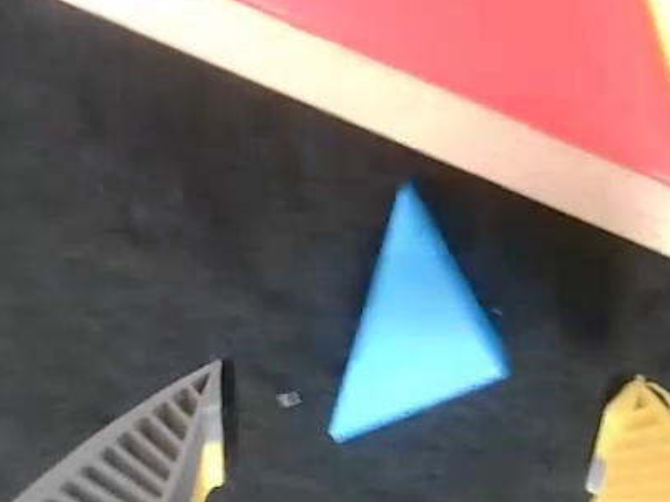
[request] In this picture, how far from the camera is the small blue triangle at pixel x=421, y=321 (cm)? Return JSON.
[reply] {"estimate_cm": 13.1}
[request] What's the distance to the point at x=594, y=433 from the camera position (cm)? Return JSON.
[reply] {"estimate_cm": 13.7}
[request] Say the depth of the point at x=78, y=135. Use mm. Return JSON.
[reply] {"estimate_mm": 141}
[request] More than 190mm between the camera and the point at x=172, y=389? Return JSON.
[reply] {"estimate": false}
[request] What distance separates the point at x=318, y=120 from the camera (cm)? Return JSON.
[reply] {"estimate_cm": 12.9}
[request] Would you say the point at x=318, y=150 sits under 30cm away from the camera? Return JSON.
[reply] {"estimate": true}
